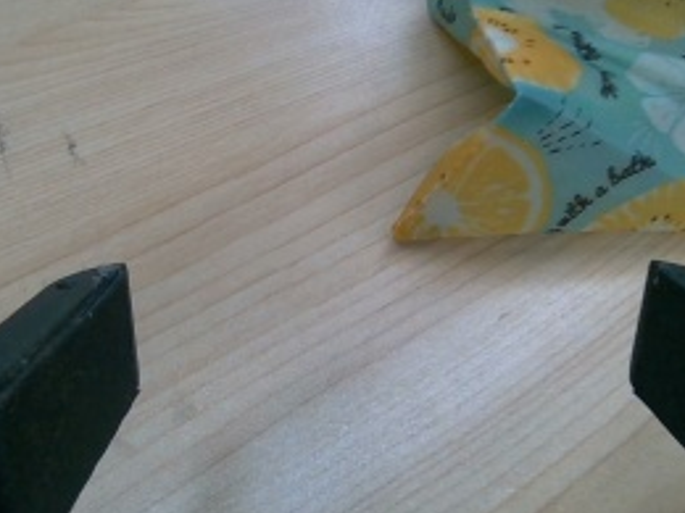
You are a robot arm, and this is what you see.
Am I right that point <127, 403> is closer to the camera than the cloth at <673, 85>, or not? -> Yes.
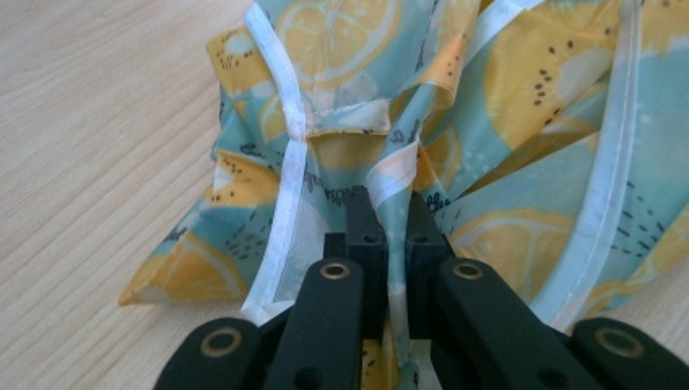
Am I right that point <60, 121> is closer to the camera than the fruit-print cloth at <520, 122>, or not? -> No.
